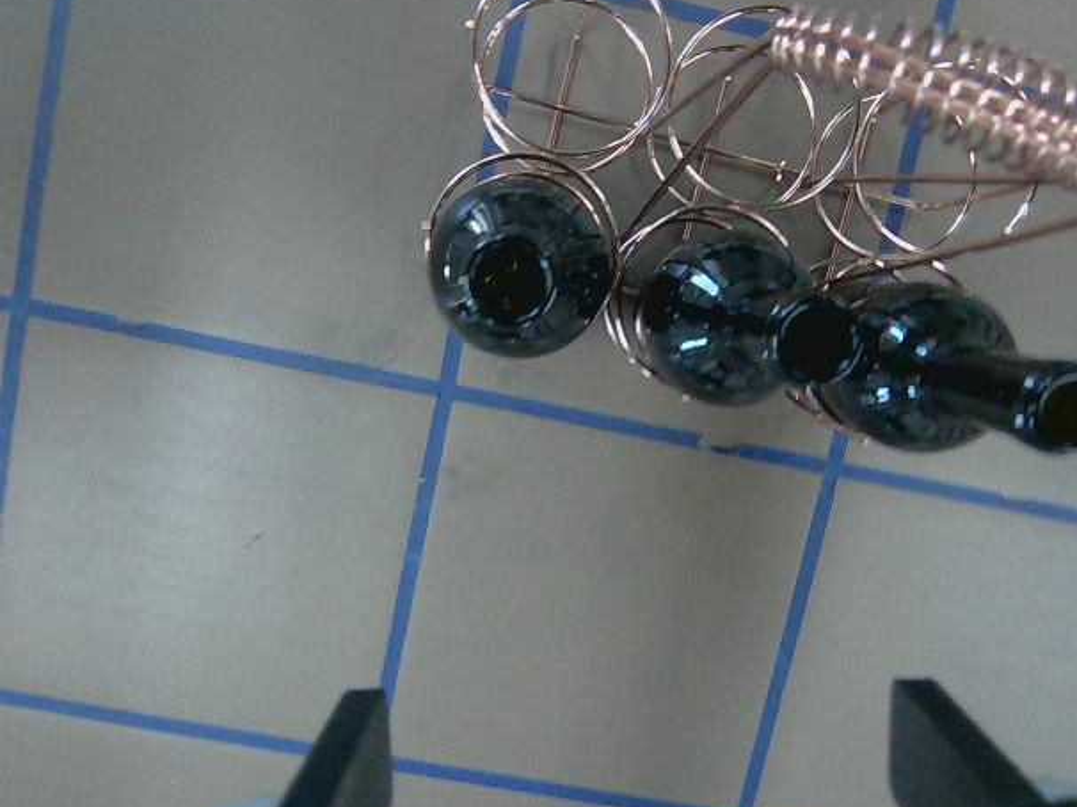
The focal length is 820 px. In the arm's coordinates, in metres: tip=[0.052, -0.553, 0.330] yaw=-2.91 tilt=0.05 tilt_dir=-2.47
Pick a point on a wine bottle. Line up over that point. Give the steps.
Wine bottle: at (519, 253)
Where the gripper would land: (569, 457)
Gap right in the picture ≈ -0.022 m
Gap up in the picture ≈ 0.095 m
Picture right, in the arm's axes = (cos(yaw), sin(yaw)) = (cos(-2.91), sin(-2.91)) = (-0.973, -0.230)
Picture up, in the arm's axes = (-sin(yaw), cos(yaw)) = (0.230, -0.973)
Move = gap right × picture right + gap up × picture up = -0.022 × (-0.973, -0.230) + 0.095 × (0.230, -0.973) = (0.043, -0.087) m
New position = tip + move = (0.052, -0.553) + (0.043, -0.087) = (0.095, -0.640) m
Distance to move = √(0.043² + (-0.087)²) = 0.097 m
Lined up before moving (within 0.02 m)? 0.097 ≥ 0.02, so no
